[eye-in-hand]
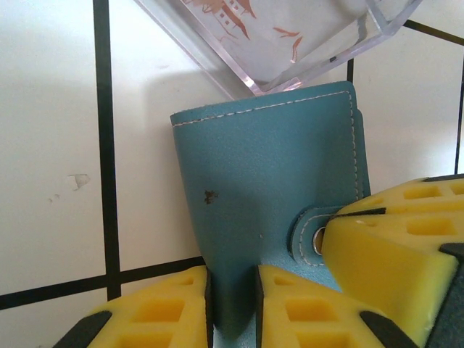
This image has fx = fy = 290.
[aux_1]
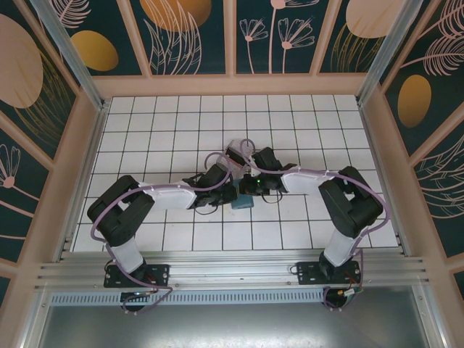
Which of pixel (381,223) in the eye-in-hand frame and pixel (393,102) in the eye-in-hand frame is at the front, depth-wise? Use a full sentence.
Of pixel (381,223) in the eye-in-hand frame and pixel (393,102) in the eye-in-hand frame, the shallower in depth is pixel (381,223) in the eye-in-hand frame.
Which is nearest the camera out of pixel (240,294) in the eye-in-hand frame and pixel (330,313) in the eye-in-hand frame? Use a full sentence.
In the comparison between pixel (240,294) in the eye-in-hand frame and pixel (330,313) in the eye-in-hand frame, the closer to the camera is pixel (330,313) in the eye-in-hand frame.
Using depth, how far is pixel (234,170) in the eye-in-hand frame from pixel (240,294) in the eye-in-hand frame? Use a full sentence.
The real-world distance between pixel (234,170) in the eye-in-hand frame and pixel (240,294) in the eye-in-hand frame is approximately 38mm.
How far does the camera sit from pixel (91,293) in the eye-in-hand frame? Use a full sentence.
The distance from the camera to pixel (91,293) in the eye-in-hand frame is 79mm.
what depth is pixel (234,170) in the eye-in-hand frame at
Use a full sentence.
Looking through the camera, pixel (234,170) in the eye-in-hand frame is about 82mm away.
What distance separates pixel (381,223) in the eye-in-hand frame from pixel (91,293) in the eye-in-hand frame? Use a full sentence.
As the crow flies, pixel (381,223) in the eye-in-hand frame to pixel (91,293) in the eye-in-hand frame is 81mm.
